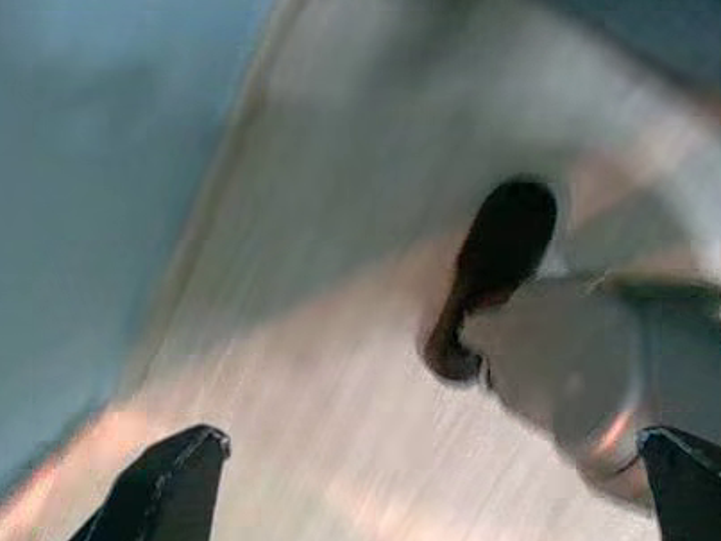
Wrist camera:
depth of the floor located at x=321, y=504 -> About 652 millimeters.
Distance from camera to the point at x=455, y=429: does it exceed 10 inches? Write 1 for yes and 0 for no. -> 1
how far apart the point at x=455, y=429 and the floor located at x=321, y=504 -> About 140 millimeters.
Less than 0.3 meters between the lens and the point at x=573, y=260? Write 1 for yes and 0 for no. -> 0
